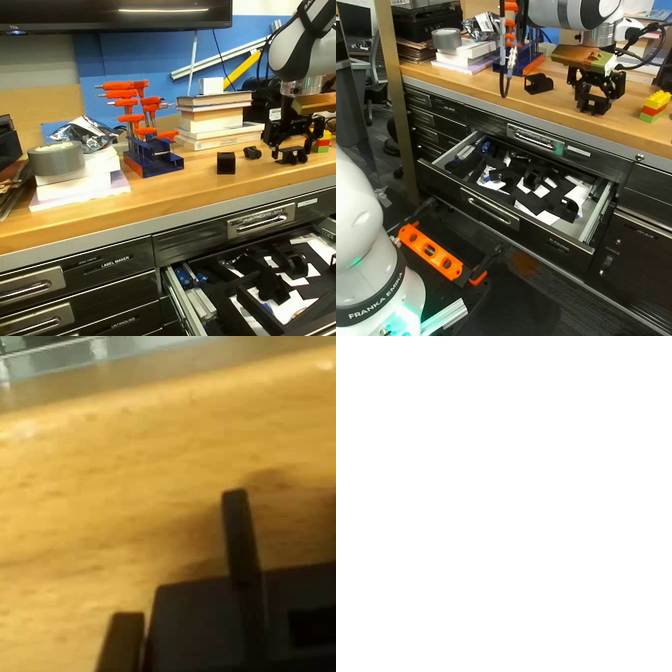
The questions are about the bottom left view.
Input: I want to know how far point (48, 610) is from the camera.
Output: about 17.6 cm
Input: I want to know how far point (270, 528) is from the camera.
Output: about 16.2 cm
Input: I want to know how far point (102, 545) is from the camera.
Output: about 16.7 cm
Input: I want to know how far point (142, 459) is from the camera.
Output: about 15.8 cm
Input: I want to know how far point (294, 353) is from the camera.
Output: about 14.9 cm
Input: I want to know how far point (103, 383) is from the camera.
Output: about 16.4 cm
